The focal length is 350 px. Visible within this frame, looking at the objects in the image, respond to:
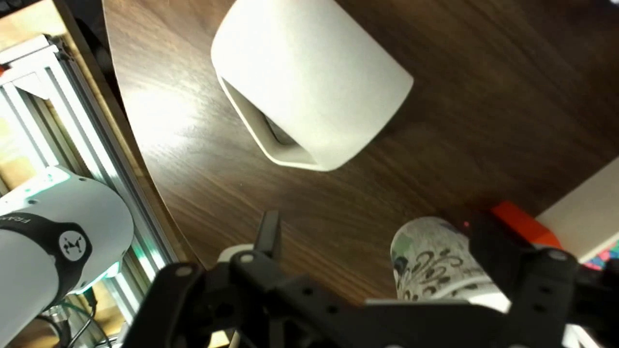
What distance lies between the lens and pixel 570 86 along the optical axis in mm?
267

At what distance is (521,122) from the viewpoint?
275 millimetres

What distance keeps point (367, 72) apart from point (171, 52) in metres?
0.16

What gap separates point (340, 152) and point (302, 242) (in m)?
0.13

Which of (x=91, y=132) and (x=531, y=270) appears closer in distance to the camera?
(x=531, y=270)

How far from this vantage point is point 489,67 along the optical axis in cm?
26.3

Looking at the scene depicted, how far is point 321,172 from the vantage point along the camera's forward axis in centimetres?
28.8

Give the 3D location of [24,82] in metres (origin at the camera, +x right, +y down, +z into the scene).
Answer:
(-0.379, -0.125, 0.468)

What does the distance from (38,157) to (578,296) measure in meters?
0.60

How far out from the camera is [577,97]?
27.0 cm

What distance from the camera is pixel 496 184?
0.954 ft

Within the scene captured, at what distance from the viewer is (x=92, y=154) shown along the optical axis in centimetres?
49.0

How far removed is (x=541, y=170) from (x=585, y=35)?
103 mm

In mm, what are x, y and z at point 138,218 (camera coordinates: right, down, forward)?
(-255, 61, 520)

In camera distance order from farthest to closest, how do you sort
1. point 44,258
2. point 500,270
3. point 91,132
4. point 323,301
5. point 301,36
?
point 91,132, point 44,258, point 301,36, point 500,270, point 323,301

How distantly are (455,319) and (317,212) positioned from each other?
0.692 ft

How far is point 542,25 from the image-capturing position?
0.833 feet

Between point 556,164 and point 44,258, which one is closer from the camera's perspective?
point 556,164

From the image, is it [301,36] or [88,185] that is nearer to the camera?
[301,36]

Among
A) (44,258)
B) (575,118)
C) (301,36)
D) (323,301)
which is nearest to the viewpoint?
(323,301)

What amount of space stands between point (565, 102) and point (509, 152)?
53 mm

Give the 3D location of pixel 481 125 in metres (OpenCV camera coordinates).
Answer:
(0.132, -0.040, 0.276)

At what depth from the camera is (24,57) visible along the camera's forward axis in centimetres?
46.3
